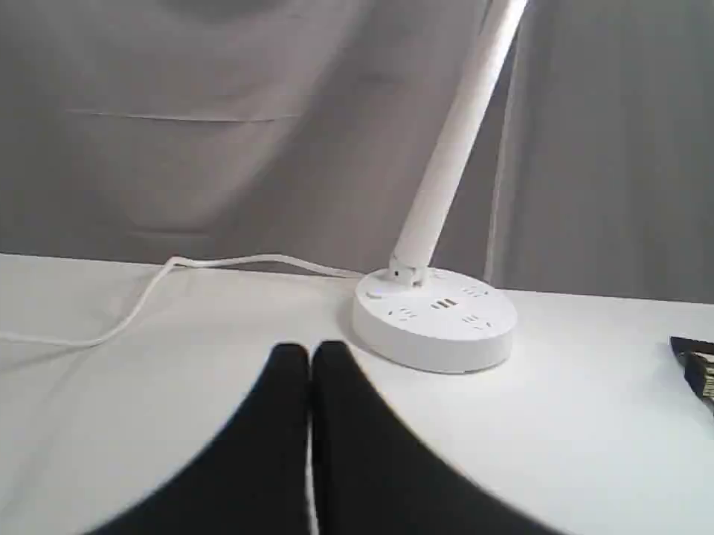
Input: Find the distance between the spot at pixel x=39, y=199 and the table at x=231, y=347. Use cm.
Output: Roughly 110.4 cm.
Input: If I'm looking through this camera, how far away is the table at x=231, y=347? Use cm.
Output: Roughly 56.4 cm.
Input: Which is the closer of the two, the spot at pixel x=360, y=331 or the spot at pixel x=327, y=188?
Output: The spot at pixel x=360, y=331.
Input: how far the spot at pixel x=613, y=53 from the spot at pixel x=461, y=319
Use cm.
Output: Roughly 101.4 cm.
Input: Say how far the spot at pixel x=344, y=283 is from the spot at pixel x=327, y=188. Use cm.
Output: Roughly 77.8 cm.
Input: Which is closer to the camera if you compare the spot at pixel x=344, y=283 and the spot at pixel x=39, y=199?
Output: The spot at pixel x=344, y=283.
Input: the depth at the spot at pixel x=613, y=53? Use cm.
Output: Roughly 137.8 cm.
